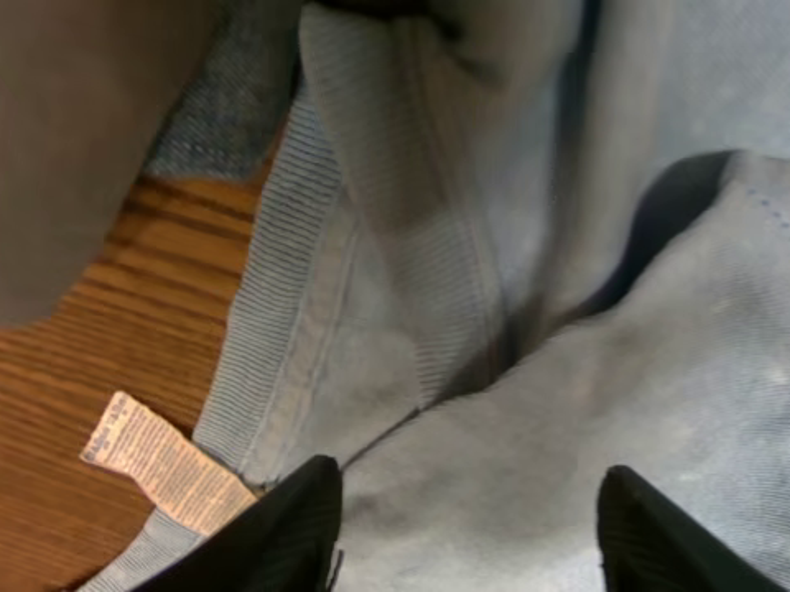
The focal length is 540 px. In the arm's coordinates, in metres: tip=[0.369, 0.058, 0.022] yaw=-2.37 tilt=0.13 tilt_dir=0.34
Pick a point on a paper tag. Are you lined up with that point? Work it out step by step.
Paper tag: at (137, 446)
Going straight down, the gripper lands at: (484, 400)
Offset right in the image ~ -0.092 m
Offset up in the image ~ -0.024 m
Image right, in the arm's axes = (cos(yaw), sin(yaw)) = (cos(-2.37), sin(-2.37)) = (-0.717, -0.697)
Image up, in the arm's axes = (-sin(yaw), cos(yaw)) = (0.697, -0.717)
Move = offset right * image right + offset up * image up = -0.092 * (-0.717, -0.697) + (-0.024) * (0.697, -0.717) = (0.049, 0.081) m
New position = tip + move = (0.369, 0.058) + (0.049, 0.081) = (0.418, 0.139) m
Distance to move = sqrt(0.049**2 + 0.081**2) = 0.095 m
Lined up (within 0.02 m)? 0.095 >= 0.02, so no
